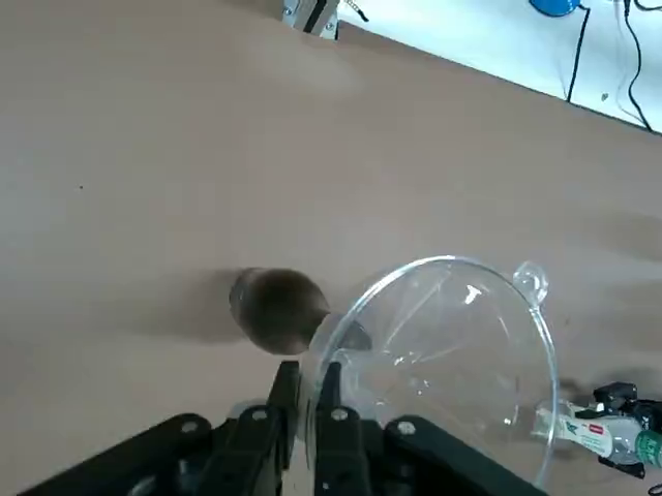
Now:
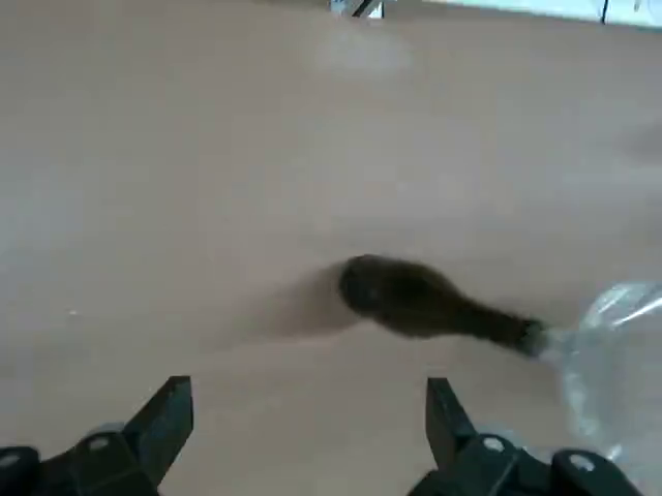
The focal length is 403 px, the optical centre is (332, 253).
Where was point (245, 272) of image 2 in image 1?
[126, 254]
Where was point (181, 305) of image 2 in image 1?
[41, 272]
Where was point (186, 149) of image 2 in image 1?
[94, 114]
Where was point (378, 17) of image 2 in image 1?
[330, 38]
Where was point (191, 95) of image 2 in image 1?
[114, 65]
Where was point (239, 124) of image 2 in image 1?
[158, 104]
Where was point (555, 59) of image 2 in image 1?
[514, 121]
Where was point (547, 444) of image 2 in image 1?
out of view
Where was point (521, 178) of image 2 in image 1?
[461, 228]
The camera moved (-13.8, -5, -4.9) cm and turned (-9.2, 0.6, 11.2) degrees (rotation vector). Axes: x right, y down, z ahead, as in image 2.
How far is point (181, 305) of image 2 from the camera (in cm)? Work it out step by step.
Match in image 1: (41, 272)
Lens distortion: small
Without the rotation = (41, 272) rotated by (9.2, -0.6, -11.2) degrees = (39, 264)
Shift in x = 39 − 181 = -142 px
Pixels from centre = 39 − 332 = -293 px
Depth = (focal length × move right − pixels from centre × move ahead) / shift = (403 × (-13.8) − (-293) × (-4.9)) / (-142) = (-5561.4 − 1435.7) / (-142) = -6997.1 / (-142) = 49.3 cm
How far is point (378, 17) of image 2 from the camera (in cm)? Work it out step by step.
Match in image 1: (330, 38)
Lens distortion: small
Without the rotation = (330, 38) rotated by (9.2, -0.6, -11.2) degrees = (272, -48)
Shift in x = 272 − 378 = -106 px
Pixels from centre = 272 − 332 = -60 px
Depth = (focal length × move right − pixels from centre × move ahead) / shift = (403 × (-13.8) − (-60) × (-4.9)) / (-106) = (-5561.4 − 294) / (-106) = -5855.4 / (-106) = 55.2 cm
